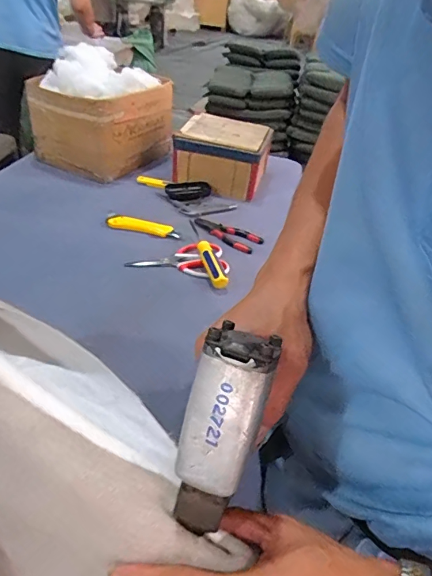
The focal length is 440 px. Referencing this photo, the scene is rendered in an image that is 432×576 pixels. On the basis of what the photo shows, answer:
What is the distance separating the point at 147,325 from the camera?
81.2 cm

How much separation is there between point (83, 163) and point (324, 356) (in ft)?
2.998

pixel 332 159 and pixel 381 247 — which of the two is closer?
pixel 381 247

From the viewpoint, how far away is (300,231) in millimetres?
366

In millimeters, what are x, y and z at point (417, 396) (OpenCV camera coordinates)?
(123, 66, 266)

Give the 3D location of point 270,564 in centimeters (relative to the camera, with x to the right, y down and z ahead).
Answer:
(3.2, 16.5, 26.1)

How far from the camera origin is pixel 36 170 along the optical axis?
1105mm

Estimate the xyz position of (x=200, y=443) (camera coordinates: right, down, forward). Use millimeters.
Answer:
(-9, 88, 249)

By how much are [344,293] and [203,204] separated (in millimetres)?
761

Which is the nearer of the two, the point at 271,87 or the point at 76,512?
the point at 76,512

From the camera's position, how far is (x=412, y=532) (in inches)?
12.06

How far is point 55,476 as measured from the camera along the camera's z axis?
274 mm

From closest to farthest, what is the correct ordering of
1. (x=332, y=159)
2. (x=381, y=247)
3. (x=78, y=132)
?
(x=381, y=247) → (x=332, y=159) → (x=78, y=132)

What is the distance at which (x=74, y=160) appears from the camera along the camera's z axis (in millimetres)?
1084

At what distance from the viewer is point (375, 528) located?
329 mm

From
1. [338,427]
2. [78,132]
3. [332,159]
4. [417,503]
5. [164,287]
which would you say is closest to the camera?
[417,503]

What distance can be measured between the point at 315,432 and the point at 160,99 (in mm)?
992

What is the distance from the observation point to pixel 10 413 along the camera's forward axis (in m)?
0.282

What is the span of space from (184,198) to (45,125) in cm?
38.1

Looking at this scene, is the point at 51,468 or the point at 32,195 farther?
the point at 32,195

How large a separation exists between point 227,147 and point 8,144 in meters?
1.442

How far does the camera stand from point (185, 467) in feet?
0.833

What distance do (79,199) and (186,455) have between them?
0.907 m
